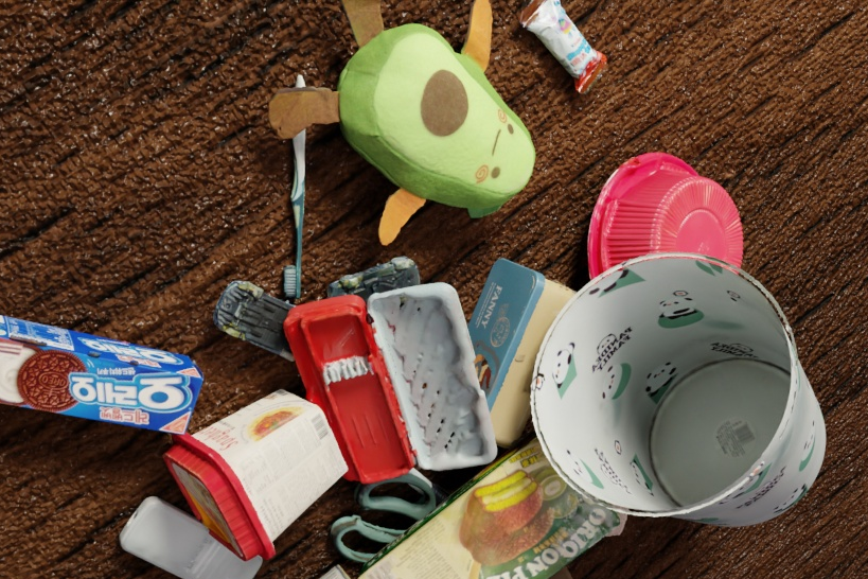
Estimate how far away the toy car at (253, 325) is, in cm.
85.6
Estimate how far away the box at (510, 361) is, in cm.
94.3
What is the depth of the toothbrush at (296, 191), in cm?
83.8
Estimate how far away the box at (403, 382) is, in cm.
87.4
